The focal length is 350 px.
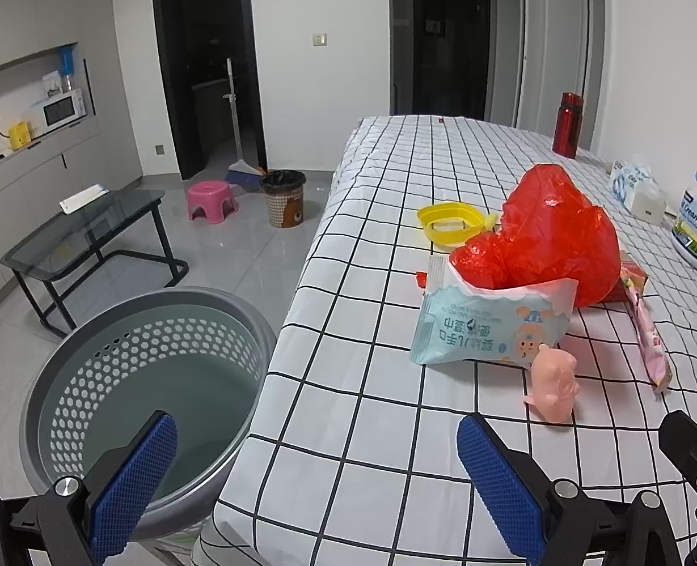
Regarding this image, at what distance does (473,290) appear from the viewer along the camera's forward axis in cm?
21.1

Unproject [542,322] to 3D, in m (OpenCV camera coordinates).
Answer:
(0.130, 0.023, 0.206)

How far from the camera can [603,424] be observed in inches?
7.46

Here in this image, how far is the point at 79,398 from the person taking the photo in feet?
0.94

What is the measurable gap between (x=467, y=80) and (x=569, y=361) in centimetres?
371.5

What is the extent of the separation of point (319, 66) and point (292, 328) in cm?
230.2

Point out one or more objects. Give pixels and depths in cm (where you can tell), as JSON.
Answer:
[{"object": "glass side table", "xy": [92, 226]}, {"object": "pink stool", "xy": [211, 198], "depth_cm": 192.1}, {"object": "grey perforated laundry basket", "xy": [137, 345], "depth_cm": 35.3}, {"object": "yellow funnel", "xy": [449, 221], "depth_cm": 40.6}, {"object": "small brown bin", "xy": [284, 204], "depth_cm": 183.6}]

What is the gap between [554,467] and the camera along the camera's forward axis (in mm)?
169

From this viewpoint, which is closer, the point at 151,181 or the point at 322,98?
the point at 322,98

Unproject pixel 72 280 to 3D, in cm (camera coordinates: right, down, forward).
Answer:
(-157.8, -5.5, 155.1)

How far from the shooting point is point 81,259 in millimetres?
982

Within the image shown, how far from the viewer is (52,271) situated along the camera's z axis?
2.968 ft

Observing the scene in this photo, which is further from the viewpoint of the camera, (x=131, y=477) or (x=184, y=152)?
(x=184, y=152)

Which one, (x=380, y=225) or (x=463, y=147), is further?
(x=463, y=147)

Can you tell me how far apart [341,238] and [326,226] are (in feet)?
0.12

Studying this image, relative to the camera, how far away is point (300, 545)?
0.460ft

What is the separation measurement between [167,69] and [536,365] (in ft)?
9.85

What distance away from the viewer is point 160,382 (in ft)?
1.23
